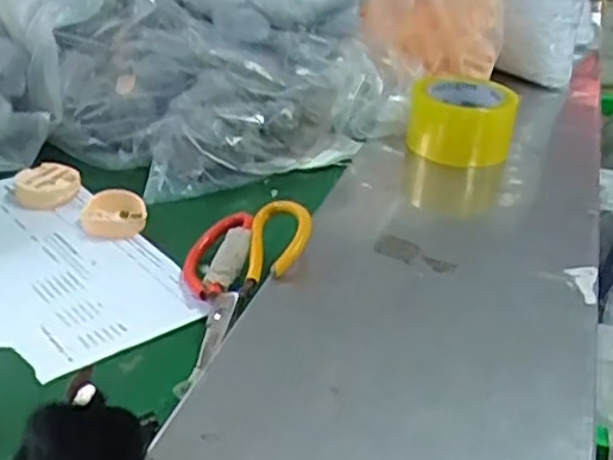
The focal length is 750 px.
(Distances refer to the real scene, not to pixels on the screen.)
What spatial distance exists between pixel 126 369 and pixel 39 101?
35.4 cm

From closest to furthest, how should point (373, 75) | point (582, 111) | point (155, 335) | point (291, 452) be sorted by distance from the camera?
point (291, 452), point (155, 335), point (373, 75), point (582, 111)

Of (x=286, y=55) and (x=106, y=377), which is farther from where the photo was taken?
(x=286, y=55)

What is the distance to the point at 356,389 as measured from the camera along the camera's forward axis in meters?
0.46

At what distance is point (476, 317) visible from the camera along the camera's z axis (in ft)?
1.73

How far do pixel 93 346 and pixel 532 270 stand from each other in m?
0.33

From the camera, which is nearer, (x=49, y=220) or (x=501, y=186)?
(x=49, y=220)

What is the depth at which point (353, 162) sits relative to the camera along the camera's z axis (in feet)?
2.65

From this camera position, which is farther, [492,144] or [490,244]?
[492,144]

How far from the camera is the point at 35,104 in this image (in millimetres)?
751

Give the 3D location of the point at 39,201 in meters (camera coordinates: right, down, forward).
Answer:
(-0.239, -0.025, 0.682)

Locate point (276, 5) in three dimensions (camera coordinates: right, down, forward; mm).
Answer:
(-30, -225, 761)

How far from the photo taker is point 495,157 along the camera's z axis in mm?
814

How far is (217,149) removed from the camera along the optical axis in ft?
2.38

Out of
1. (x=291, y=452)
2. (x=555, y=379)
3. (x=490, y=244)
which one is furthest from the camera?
(x=490, y=244)

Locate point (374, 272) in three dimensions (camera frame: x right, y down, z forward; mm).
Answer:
(52, 33, 573)

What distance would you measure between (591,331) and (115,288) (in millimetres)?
354

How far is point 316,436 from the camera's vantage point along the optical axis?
1.413ft

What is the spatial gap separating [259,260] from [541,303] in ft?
0.70

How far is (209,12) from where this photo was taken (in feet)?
2.52

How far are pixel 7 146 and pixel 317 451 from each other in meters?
0.47

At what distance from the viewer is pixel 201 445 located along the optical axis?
41.5 centimetres

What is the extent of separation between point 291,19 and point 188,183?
0.652ft
